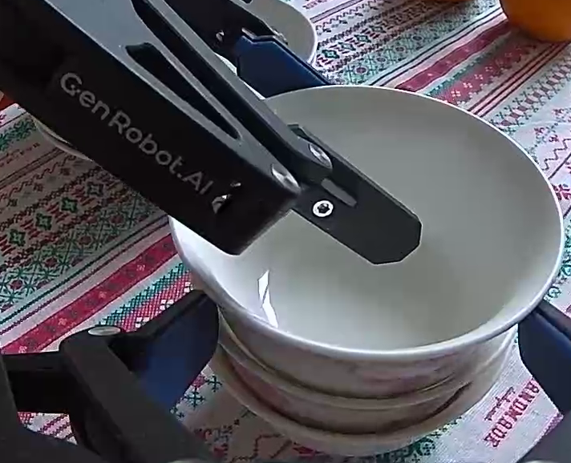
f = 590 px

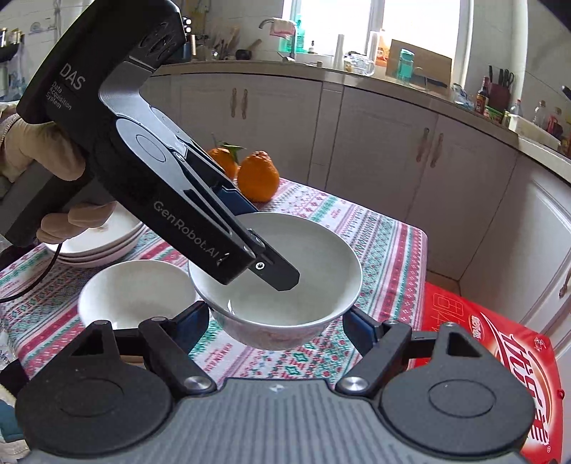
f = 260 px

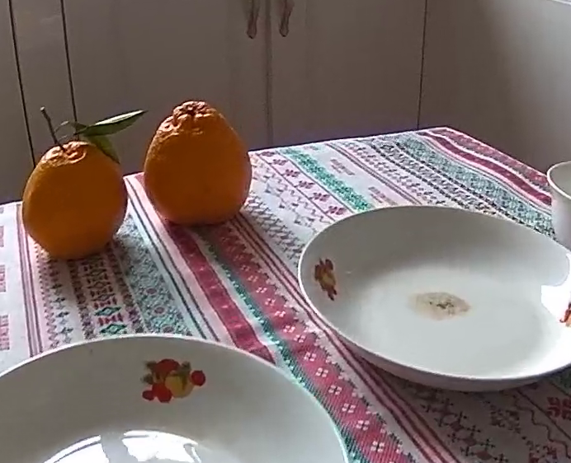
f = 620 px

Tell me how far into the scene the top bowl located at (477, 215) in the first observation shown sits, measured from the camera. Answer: about 17.3 cm
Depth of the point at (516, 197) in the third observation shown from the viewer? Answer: about 52.2 cm
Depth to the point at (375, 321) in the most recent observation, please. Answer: about 35.7 cm
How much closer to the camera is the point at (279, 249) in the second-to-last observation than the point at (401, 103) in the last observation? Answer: 116.0 cm
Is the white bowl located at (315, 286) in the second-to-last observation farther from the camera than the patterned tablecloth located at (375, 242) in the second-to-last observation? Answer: no
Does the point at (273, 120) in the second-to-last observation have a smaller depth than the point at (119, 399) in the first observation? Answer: no
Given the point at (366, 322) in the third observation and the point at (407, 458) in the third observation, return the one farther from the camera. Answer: the point at (366, 322) in the third observation
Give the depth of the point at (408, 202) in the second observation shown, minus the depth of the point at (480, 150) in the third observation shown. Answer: 37.1 cm
